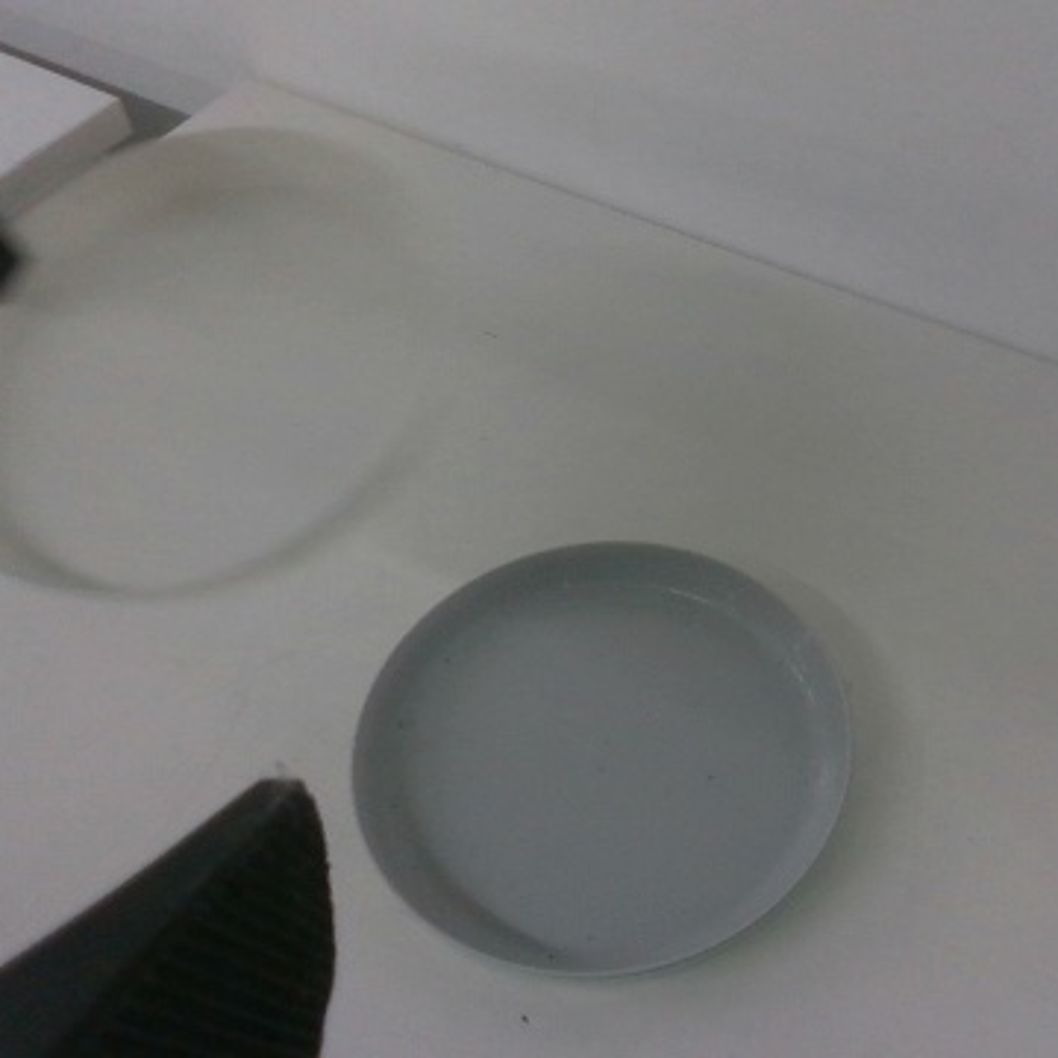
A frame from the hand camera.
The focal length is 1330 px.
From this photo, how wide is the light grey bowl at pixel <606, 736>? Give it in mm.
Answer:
187 millimeters
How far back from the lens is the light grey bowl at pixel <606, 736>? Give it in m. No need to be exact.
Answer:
0.52 meters
